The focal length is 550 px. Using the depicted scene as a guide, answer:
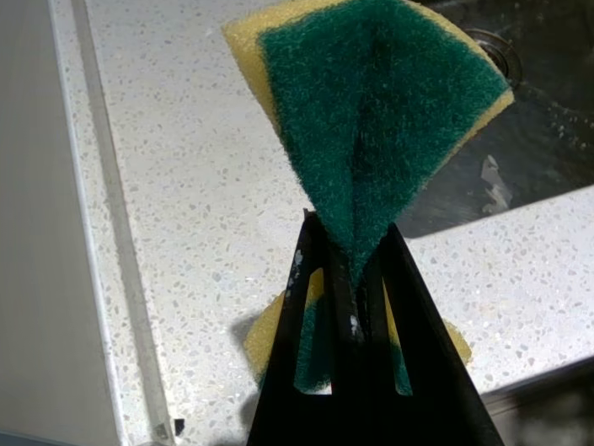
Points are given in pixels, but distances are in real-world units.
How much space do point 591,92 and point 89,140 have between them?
1.928 feet

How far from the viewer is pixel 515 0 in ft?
2.32

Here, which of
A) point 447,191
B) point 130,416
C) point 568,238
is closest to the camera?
point 130,416

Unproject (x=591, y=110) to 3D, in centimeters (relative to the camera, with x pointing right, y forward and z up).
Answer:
(34.0, 63.5, 12.9)

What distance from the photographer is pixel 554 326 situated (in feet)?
0.99

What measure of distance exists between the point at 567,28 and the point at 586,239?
471mm

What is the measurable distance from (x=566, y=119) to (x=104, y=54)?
510mm

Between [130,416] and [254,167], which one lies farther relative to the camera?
[254,167]

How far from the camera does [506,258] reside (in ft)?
1.05

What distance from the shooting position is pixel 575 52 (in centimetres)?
67.3

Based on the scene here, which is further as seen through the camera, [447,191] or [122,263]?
[447,191]

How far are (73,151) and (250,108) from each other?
119 millimetres

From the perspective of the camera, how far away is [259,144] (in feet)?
1.14

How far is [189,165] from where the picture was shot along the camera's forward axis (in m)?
0.34

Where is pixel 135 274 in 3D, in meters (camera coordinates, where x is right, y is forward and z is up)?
(-0.090, 0.298, -0.029)

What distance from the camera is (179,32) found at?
0.39 meters

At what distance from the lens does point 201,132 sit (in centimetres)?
34.9
